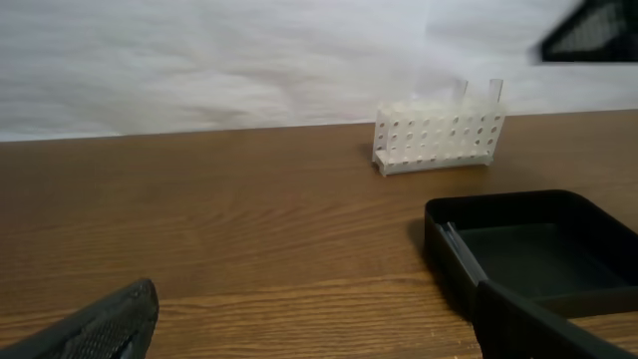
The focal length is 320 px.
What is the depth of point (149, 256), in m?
0.34
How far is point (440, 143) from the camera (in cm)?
47.2
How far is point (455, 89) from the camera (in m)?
0.63
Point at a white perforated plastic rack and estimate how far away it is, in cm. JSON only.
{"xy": [431, 135], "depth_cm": 46.4}
